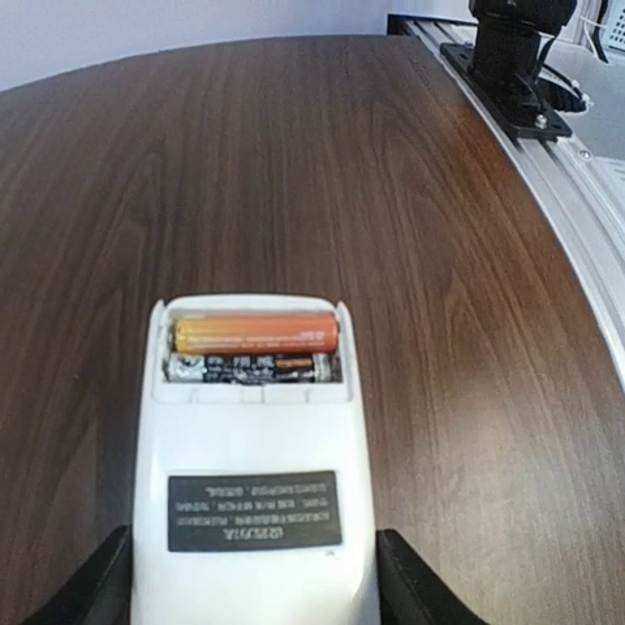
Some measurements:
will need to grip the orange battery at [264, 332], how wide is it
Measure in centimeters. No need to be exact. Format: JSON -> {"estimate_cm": 1}
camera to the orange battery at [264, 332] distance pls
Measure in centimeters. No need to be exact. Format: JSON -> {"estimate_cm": 11}
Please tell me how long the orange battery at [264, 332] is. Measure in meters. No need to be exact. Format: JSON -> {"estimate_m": 0.04}
